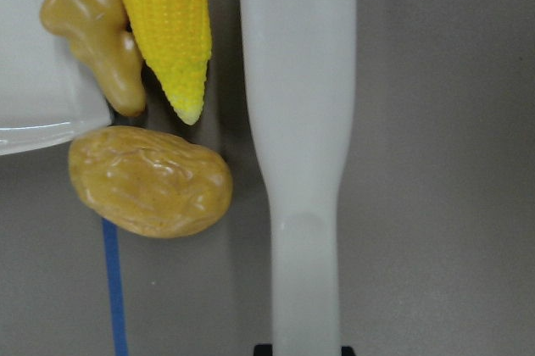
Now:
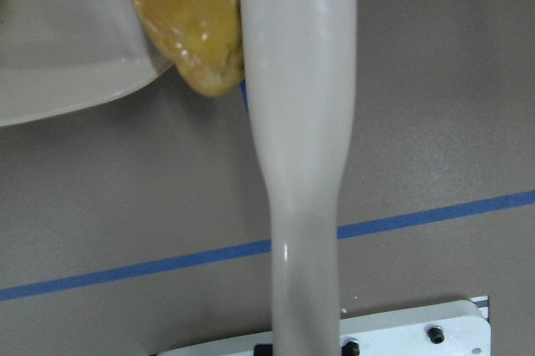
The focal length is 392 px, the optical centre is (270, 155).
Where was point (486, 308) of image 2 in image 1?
out of view
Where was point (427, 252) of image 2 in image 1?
out of view
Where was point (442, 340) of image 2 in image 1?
out of view
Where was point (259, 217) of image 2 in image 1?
out of view
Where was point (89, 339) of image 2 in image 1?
out of view
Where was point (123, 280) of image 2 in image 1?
out of view
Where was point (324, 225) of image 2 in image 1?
moved
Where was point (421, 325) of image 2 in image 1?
out of view
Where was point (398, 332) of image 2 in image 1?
out of view
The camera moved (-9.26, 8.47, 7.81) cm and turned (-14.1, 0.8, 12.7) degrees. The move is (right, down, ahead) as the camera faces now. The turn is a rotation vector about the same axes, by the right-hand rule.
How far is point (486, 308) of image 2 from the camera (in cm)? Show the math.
Same point in image 1: out of view, so can't triangulate
Depth ~ 29.1 cm
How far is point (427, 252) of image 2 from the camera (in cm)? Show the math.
Same point in image 1: out of view, so can't triangulate
Depth ~ 26.8 cm
